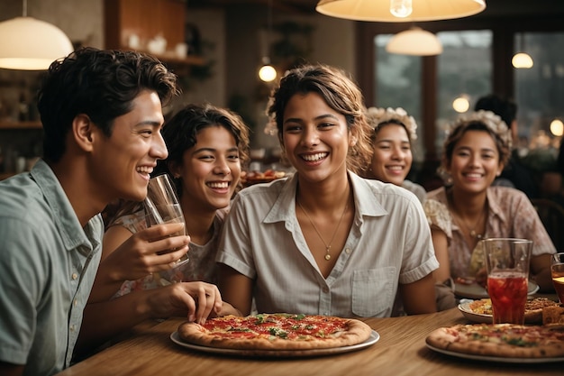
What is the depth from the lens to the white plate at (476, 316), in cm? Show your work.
Edges: (461, 303), (490, 323)
Real span parallel to the image plane ≈ 9.5 cm
Span in the image = √((490 - 461)² + (323 - 303)²) = 35 px
Focal length ≈ 820 px
Distance from the camera = focal length × real span / span in the image = 820 × 9.5 / 35 = 222.6 cm
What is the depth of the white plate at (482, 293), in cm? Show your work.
Edges: (453, 290), (538, 290)
Real span parallel to the image plane ≈ 30.3 cm
Span in the image = 538 - 453 = 85 px
Distance from the camera = focal length × real span / span in the image = 820 × 30.3 / 85 = 292.3 cm
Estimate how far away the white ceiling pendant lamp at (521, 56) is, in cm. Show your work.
Edges: (519, 34), (532, 67)
Real span parallel to the image plane ≈ 36.4 cm
Span in the image = √((532 - 519)² + (67 - 34)²) = 35 px
Distance from the camera = focal length × real span / span in the image = 820 × 36.4 / 35 = 852.8 cm
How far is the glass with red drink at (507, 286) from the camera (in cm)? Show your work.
Edges: (507, 238), (507, 323)
Real span parallel to the image plane ≈ 20.9 cm
Span in the image = 323 - 238 = 85 px
Distance from the camera = focal length × real span / span in the image = 820 × 20.9 / 85 = 201.6 cm
